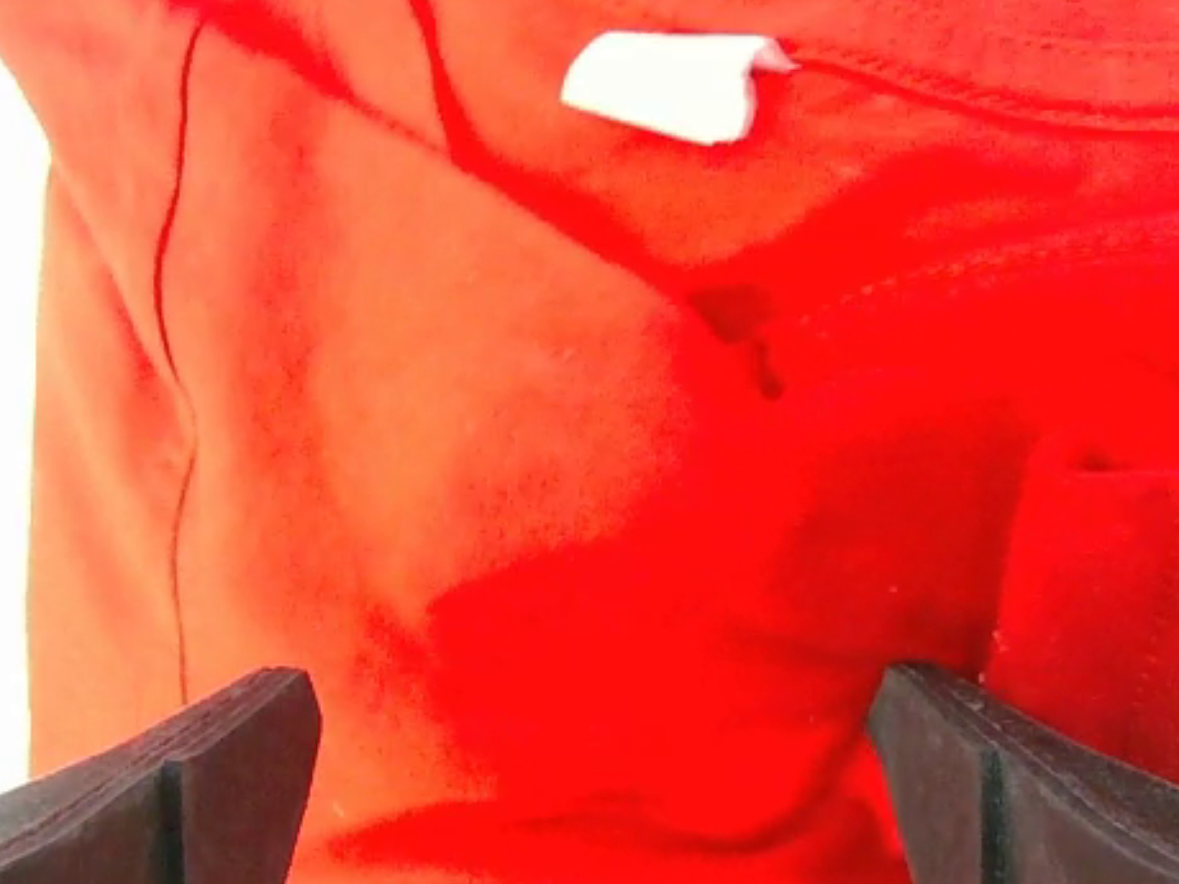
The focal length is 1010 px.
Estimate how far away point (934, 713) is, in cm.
12.2
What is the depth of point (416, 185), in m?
0.152
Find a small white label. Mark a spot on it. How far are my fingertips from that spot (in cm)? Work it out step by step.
Where the fingertips would meet: pixel (596, 689), depth ≈ 14.9 cm
Small white label: pixel (680, 80), depth ≈ 13.1 cm
Ahead = object depth - fingertip depth = 13.1 - 14.9 = -1.8 cm
Right of the fingertips ≈ 1.2 cm
Down from the fingertips ≈ -8.2 cm
Straight-line distance = sqrt(ahead^2 + right^2 + down^2) = sqrt((-1.8)^2 + 1.2^2 + (-8.2)^2) = 8.5 cm
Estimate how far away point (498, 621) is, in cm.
14.9
